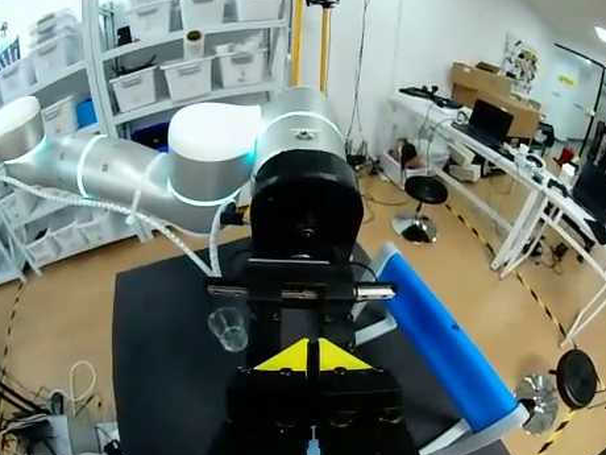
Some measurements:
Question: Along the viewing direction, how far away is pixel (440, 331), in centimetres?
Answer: 28.3 centimetres

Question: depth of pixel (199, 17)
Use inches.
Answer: 46.5 inches

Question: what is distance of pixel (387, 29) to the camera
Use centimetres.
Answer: 201.7 centimetres

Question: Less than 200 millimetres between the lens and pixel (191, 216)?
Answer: No

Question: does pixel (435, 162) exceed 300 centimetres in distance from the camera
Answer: No

